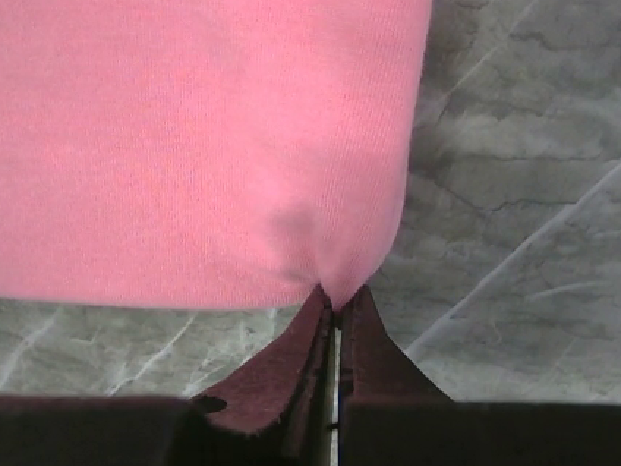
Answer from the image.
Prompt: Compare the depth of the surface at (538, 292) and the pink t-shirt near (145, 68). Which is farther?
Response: The surface at (538, 292)

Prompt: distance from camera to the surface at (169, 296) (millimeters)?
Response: 152 millimeters

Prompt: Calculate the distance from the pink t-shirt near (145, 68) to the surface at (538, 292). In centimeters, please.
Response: 10.6 centimeters

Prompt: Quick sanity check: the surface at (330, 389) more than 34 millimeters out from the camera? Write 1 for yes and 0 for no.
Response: 1

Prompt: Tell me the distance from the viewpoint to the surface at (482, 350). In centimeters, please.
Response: 15.5 centimeters

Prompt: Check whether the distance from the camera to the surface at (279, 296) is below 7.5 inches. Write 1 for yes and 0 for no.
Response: 1

